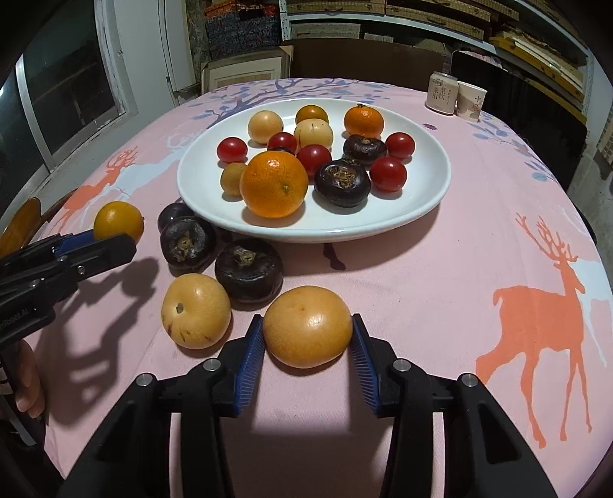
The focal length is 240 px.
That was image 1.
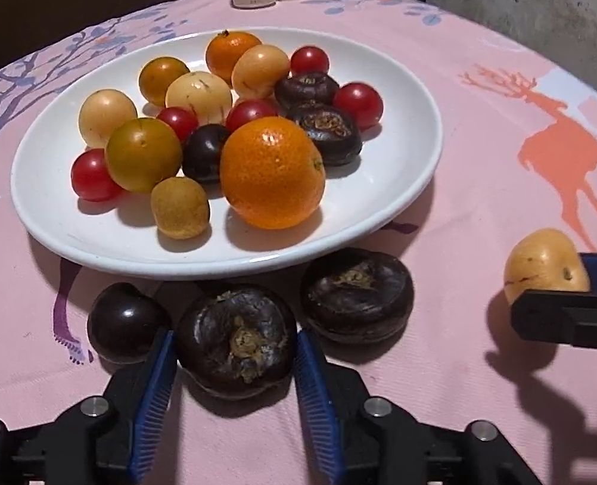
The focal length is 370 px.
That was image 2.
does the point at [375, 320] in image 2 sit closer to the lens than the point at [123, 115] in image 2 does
yes
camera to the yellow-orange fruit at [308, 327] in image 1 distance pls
I'd say 0.100 m.
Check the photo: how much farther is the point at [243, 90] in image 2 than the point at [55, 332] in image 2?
Close to 0.086 m.
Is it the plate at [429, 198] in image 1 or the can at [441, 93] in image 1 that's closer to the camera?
The plate sits closer.
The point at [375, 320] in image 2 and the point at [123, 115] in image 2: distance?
~0.181 m
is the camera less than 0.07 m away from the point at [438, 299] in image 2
no
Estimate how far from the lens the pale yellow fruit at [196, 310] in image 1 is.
The camera is 0.105 m from the pale yellow fruit at [196, 310] in image 1.
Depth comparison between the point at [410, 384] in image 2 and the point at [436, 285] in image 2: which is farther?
The point at [436, 285] in image 2 is the farther one.
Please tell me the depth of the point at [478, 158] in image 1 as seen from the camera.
It's about 0.247 m away.
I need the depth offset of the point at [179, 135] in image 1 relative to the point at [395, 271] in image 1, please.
Roughly 0.164 m.
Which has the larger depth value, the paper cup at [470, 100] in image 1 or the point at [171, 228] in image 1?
That would be the paper cup at [470, 100] in image 1.
